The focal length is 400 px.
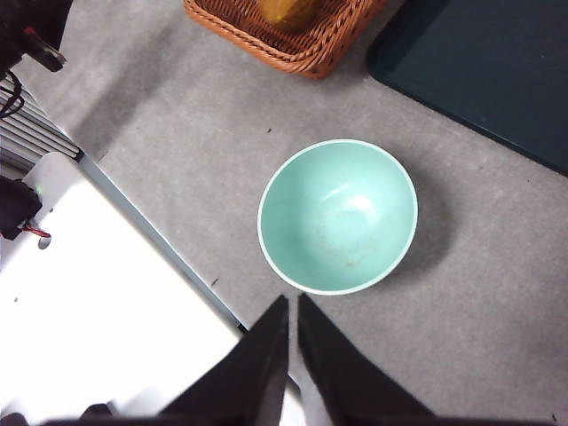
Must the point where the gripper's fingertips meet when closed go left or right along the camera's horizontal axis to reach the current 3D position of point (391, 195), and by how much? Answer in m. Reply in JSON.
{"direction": "right", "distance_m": 0.078}

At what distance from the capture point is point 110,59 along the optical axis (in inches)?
20.57

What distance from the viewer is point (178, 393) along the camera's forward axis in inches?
13.61

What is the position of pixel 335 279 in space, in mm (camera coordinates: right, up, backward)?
(35, -52, -308)

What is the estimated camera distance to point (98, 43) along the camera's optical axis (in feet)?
1.771

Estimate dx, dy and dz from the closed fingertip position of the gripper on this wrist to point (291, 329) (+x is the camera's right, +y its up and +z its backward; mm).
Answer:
(-1, -68, -209)

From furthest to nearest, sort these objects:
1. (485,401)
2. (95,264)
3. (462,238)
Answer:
1. (95,264)
2. (462,238)
3. (485,401)

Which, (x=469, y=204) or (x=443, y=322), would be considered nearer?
(x=443, y=322)

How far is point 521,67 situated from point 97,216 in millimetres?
437

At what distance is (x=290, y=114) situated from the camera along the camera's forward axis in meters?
0.401

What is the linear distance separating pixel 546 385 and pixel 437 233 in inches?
4.84

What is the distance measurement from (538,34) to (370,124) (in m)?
0.154

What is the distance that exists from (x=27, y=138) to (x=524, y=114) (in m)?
1.627

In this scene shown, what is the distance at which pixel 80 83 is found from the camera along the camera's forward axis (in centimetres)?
52.7

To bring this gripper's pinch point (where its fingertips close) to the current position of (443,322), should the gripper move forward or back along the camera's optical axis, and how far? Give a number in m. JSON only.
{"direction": "forward", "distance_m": 0.173}

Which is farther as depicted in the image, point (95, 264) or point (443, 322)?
point (95, 264)

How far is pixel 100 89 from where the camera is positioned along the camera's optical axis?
0.510 meters

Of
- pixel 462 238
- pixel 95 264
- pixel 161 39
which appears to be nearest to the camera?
pixel 462 238

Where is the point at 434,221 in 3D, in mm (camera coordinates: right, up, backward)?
(115, -8, -321)

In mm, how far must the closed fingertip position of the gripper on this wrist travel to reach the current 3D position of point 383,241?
209

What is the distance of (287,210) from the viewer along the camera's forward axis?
33.1 centimetres

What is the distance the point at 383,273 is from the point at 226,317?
0.541 feet

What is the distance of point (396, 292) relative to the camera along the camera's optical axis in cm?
31.5

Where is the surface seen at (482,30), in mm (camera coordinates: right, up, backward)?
(169, 160, -354)

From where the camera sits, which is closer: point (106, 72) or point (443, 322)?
point (443, 322)

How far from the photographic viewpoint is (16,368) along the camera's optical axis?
41.2 centimetres

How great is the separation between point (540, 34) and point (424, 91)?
0.334 feet
